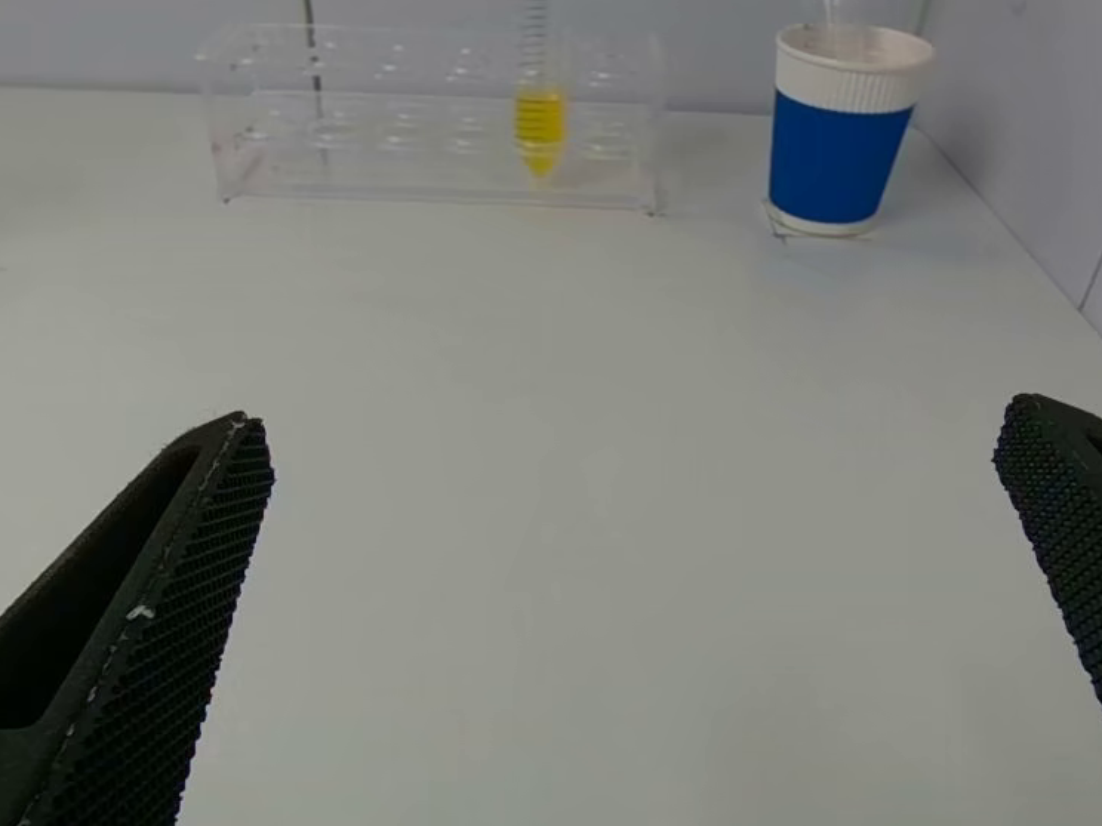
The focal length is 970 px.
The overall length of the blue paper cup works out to 10.8 cm.
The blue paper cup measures 6.2 cm across.
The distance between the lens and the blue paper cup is 46.2 cm.
